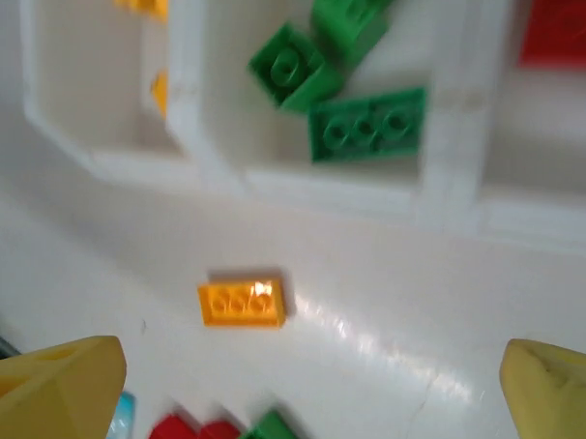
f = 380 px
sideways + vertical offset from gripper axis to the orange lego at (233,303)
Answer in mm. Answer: To line the gripper up with the orange lego at (233,303) in its own frame, it should move 55 millimeters to the left and 100 millimeters down.
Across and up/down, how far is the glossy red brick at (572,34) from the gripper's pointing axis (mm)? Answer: The alignment correction needed for the glossy red brick at (572,34) in gripper coordinates is 109 millimeters to the right and 71 millimeters up.
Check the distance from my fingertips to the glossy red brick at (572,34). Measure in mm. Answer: About 169 millimeters from the glossy red brick at (572,34).
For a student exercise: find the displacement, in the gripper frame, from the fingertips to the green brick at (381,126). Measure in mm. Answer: Move the gripper 36 millimeters to the right, 28 millimeters up and 129 millimeters forward.
